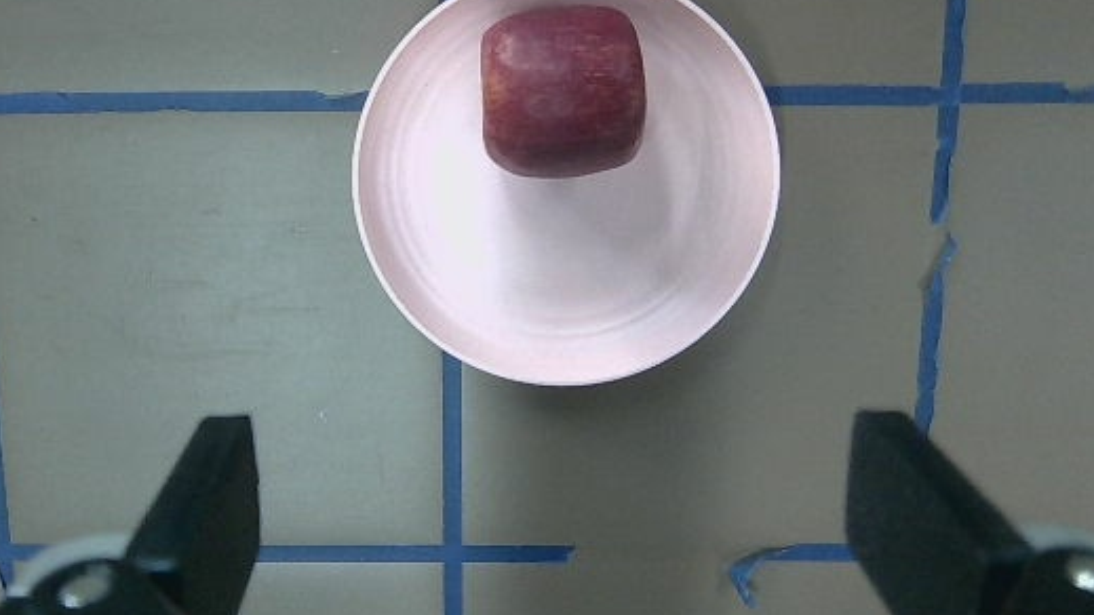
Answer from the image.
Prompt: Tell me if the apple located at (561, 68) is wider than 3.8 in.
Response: no

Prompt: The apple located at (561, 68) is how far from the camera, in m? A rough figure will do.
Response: 0.39

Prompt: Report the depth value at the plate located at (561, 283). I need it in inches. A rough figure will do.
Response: 19

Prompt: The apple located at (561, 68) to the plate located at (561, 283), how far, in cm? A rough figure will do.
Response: 13

